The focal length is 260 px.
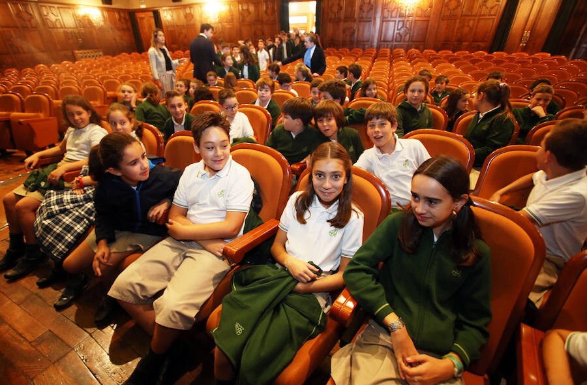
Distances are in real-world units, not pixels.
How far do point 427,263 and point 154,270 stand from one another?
1.41 m

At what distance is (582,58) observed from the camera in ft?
29.7

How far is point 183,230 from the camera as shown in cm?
148

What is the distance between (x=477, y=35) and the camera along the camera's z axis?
439 inches

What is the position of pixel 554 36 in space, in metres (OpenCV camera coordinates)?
(9.49, -5.65, 9.50)

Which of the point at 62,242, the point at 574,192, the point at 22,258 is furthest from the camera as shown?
the point at 22,258

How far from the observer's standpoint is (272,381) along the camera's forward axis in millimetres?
1009

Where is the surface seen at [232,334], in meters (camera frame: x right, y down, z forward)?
(-0.26, 0.59, 1.09)

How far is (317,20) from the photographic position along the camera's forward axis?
42.3ft

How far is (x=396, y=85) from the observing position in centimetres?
528

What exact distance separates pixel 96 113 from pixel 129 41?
16.9 metres

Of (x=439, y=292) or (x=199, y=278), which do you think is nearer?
(x=439, y=292)

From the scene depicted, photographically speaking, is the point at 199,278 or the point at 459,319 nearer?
the point at 459,319

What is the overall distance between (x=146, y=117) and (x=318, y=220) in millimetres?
2971

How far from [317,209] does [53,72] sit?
11786 mm

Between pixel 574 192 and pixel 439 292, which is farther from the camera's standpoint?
pixel 574 192

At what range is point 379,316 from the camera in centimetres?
104

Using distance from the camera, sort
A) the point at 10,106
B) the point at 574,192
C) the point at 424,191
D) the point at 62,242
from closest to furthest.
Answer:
the point at 424,191, the point at 574,192, the point at 62,242, the point at 10,106

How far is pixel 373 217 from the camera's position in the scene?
1.39m

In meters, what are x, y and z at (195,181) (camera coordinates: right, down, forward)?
(-0.60, -0.07, 1.61)

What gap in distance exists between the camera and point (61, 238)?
184 centimetres

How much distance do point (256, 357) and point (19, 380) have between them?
153 centimetres

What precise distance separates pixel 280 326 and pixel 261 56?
889 centimetres
